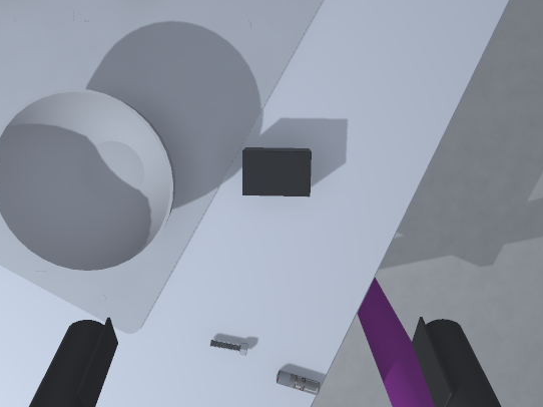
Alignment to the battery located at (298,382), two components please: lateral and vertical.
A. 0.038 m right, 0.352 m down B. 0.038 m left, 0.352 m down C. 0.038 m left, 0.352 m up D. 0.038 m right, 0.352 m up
A

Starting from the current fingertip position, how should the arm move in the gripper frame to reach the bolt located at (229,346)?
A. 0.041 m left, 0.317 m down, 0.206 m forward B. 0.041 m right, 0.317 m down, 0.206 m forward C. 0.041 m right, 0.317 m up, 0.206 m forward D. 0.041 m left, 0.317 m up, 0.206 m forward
A

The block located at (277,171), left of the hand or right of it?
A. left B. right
B

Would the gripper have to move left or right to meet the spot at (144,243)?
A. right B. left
B

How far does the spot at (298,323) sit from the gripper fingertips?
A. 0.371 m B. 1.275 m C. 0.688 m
A

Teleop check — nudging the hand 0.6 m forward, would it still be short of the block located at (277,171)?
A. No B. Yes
A

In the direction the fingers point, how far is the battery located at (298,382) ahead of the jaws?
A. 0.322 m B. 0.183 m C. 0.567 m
B

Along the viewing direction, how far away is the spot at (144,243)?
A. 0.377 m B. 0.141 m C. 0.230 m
A

